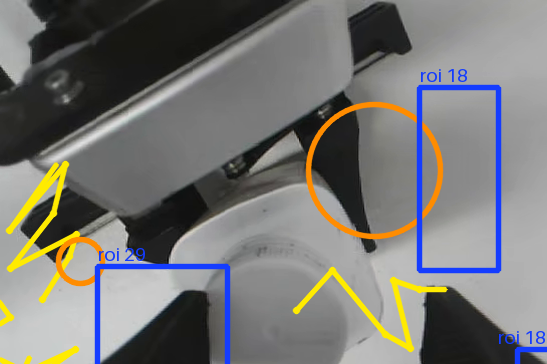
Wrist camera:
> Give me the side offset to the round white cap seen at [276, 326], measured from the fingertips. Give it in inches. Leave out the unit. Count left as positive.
0.4
